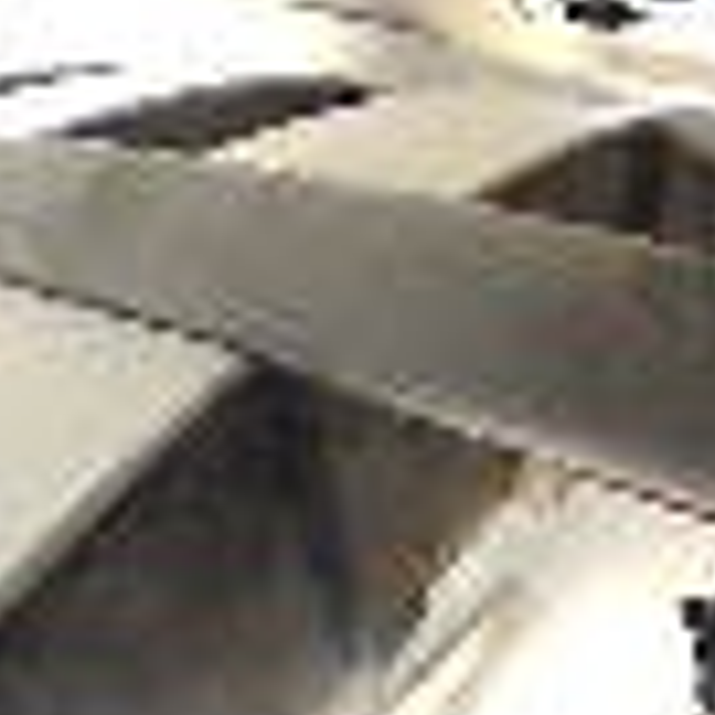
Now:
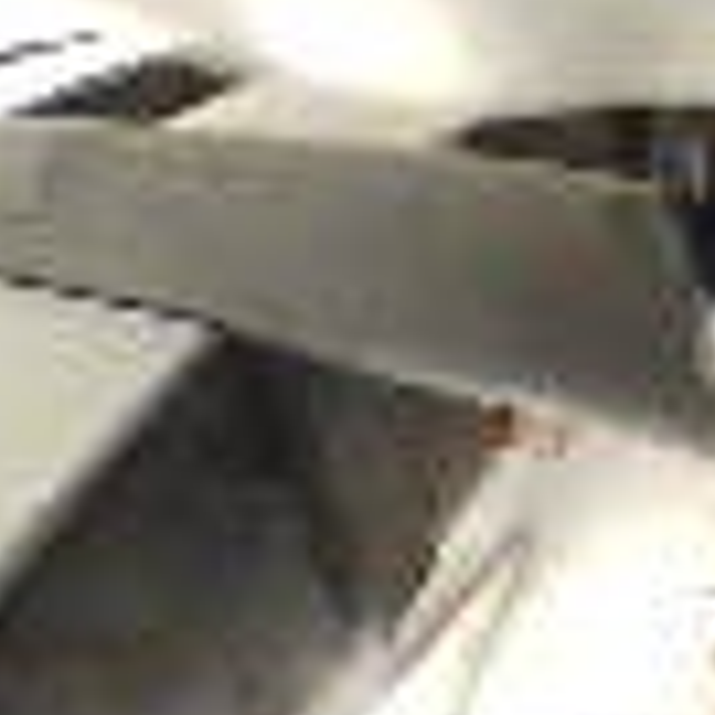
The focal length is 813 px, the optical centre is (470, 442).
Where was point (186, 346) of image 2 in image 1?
[217, 373]
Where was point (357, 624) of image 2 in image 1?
[357, 639]
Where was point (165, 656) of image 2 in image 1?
[168, 671]
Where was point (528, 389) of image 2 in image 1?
[538, 435]
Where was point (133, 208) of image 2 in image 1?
[177, 237]
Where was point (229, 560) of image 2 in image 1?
[238, 571]
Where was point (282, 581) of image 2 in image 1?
[288, 594]
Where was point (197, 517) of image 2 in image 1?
[212, 537]
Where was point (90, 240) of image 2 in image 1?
[131, 263]
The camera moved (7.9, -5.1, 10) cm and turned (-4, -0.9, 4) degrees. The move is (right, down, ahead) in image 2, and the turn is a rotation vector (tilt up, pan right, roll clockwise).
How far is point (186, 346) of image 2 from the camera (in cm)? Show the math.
Match in image 1: (217, 373)
Lens distortion: too large to triangulate
Estimated depth ~ 234.8 cm
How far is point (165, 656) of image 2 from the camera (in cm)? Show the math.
Match in image 1: (168, 671)
Lens distortion: too large to triangulate
Estimated depth ~ 244.1 cm
